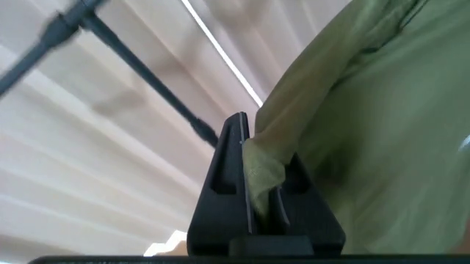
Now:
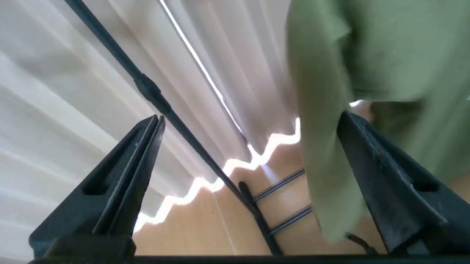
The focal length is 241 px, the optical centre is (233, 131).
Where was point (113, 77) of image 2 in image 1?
[167, 108]
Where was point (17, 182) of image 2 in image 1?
[94, 199]
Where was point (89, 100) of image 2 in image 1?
[148, 129]
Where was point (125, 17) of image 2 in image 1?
[176, 57]
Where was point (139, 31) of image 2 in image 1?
[188, 66]
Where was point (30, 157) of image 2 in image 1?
[103, 178]
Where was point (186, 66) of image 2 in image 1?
[232, 92]
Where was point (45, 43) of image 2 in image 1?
[112, 86]
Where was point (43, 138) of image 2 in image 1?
[112, 163]
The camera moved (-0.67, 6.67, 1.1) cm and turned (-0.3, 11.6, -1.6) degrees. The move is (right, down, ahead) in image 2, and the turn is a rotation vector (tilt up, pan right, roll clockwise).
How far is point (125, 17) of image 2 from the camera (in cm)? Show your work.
In image 1: (176, 57)
Lens distortion: small
Without the rotation = (176, 57) rotated by (0.3, -11.6, 1.6) degrees = (123, 48)
Parallax in y = 48 - 17 = 31 px
Pixels from centre = 48 - 131 = -83 px
Depth = (focal length × move down - pixels from centre × move ahead) / parallax = (241 × 6.67 - (-83) × 1.1) / 31 = (1607.47 - (-91.3)) / 31 = 1698.77 / 31 = 54.8 cm
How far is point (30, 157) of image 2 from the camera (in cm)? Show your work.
In image 1: (103, 178)
Lens distortion: small
Without the rotation = (103, 178) rotated by (0.3, -11.6, 1.6) degrees = (30, 179)
Parallax in y = 179 - 157 = 22 px
Pixels from centre = 179 - 131 = 48 px
Depth = (focal length × move down - pixels from centre × move ahead) / parallax = (241 × 6.67 - 48 × 1.1) / 22 = (1607.47 - 52.8) / 22 = 1554.67 / 22 = 70.7 cm
